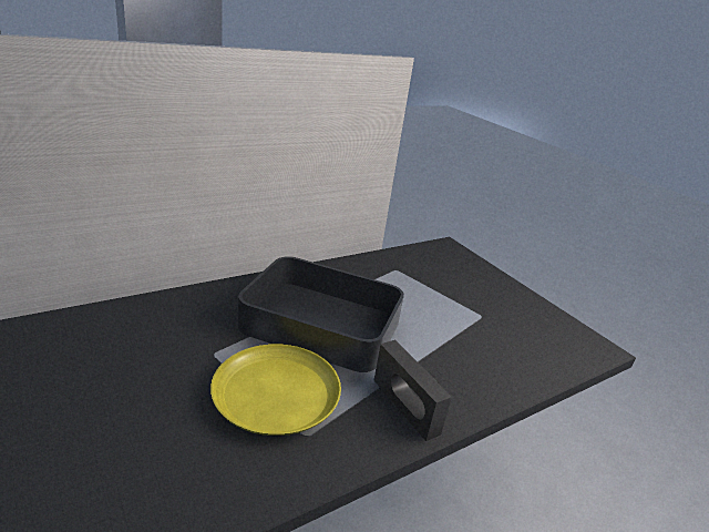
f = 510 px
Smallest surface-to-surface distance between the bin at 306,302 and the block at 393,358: 21 millimeters
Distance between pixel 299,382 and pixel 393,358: 156 millimeters
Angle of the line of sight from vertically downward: 61 deg
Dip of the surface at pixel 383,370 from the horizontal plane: 90 deg
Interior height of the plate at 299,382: 17 millimeters
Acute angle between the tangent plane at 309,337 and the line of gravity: 0 deg
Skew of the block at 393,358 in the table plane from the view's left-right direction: 59 deg
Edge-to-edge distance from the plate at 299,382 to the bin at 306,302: 10 millimeters
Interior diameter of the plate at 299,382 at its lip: 190 millimeters
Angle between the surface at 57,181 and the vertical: 0 deg
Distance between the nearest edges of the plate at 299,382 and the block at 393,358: 64 millimeters
